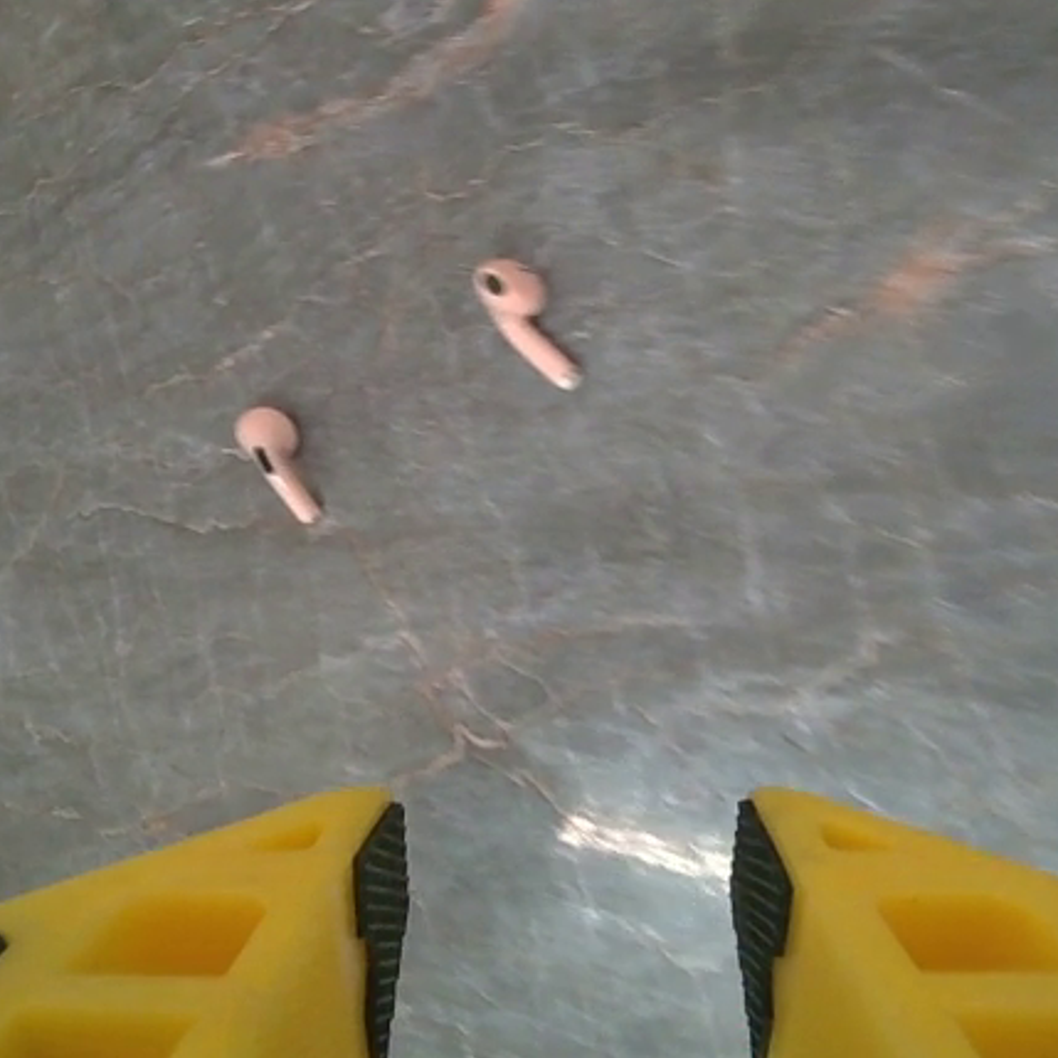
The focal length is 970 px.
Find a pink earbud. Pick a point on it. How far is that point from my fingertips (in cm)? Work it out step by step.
Where the fingertips would meet: pixel (571, 830), depth: about 9.3 cm
Pink earbud: pixel (524, 319), depth: about 22.1 cm
Ahead = object depth - fingertip depth = 22.1 - 9.3 = 12.8 cm
Right of the fingertips: about -1.0 cm
Down from the fingertips: about -6.9 cm
Straight-line distance = sqrt(ahead^2 + right^2 + down^2) = sqrt(12.8^2 + (-1.0)^2 + (-6.9)^2) = 14.6 cm
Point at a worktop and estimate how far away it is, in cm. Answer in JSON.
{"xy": [953, 501], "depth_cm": 18.9}
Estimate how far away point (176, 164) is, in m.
0.267
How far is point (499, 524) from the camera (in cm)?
23.4
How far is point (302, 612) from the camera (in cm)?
26.5
